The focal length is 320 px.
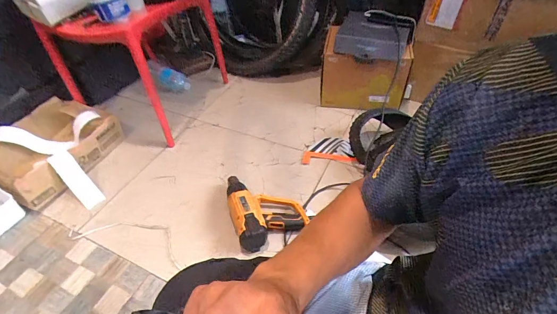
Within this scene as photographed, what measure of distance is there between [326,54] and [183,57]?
0.67 metres

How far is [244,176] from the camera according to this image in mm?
1051

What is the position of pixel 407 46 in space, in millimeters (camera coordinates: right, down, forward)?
(468, -398, 1143)

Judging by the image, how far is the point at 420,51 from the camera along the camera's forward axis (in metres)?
1.09

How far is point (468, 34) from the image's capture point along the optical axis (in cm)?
108.4

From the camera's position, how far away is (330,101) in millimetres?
1295

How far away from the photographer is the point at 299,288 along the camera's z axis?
0.29 metres

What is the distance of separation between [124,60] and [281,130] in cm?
59.9

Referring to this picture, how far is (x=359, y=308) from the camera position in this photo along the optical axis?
45.0cm

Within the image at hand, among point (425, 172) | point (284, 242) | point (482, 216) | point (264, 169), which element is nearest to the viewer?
point (482, 216)

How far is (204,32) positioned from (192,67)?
201mm

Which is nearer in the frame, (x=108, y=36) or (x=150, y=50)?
(x=108, y=36)

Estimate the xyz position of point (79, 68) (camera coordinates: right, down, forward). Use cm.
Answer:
(-76.2, -33.7, 121.0)

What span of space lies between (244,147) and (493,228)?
39.44 inches

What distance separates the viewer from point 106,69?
3.852 feet

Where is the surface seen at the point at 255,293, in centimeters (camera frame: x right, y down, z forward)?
(-1.6, 9.4, 21.9)

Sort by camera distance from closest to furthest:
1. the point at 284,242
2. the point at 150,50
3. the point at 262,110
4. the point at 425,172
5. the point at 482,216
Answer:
the point at 482,216
the point at 425,172
the point at 284,242
the point at 262,110
the point at 150,50

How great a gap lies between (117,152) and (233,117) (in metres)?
0.45

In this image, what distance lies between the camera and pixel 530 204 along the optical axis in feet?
0.61

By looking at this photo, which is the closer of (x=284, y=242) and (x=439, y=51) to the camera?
(x=284, y=242)

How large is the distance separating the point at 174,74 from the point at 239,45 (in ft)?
1.15

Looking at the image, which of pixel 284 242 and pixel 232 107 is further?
pixel 232 107

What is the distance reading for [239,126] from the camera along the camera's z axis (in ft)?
4.10
